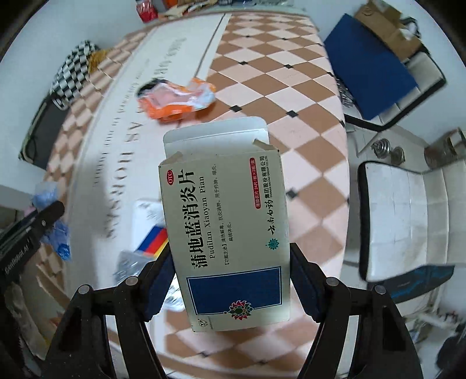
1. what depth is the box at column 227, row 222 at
Close to 9.8 cm.
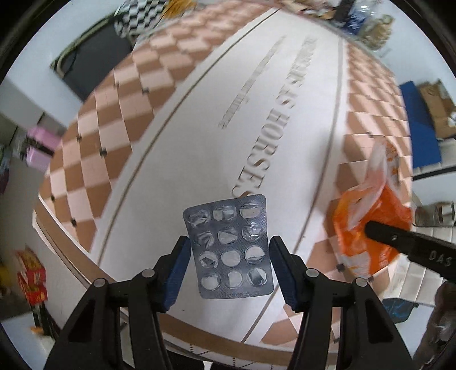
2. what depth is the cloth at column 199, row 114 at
Close to 25.2 cm.
